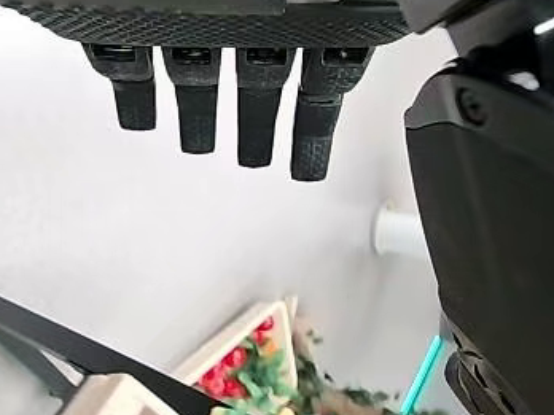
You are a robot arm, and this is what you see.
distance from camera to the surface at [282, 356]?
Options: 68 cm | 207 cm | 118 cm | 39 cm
118 cm
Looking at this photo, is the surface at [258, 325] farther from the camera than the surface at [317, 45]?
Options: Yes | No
Yes
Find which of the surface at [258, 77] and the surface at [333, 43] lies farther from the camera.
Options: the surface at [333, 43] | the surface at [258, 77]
the surface at [258, 77]
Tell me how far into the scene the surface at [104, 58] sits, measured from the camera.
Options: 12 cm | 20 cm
12 cm
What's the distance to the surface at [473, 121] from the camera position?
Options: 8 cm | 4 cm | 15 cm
8 cm
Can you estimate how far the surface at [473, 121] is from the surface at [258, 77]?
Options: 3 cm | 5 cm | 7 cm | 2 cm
7 cm
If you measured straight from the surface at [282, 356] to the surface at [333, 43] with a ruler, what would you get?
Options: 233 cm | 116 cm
116 cm
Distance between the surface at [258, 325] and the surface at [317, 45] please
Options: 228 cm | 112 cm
112 cm
